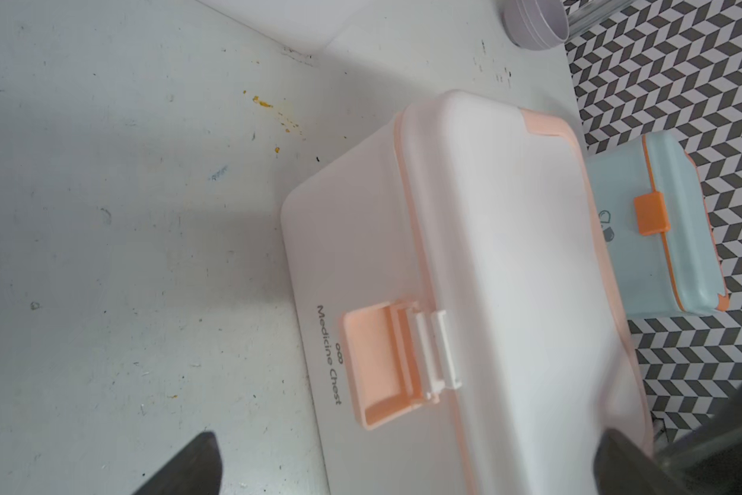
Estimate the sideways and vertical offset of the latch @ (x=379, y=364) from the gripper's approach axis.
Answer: Shift 2 millimeters left and 45 millimeters down.
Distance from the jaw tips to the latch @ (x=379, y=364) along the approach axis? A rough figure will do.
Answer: 64 millimeters in the pointing direction.
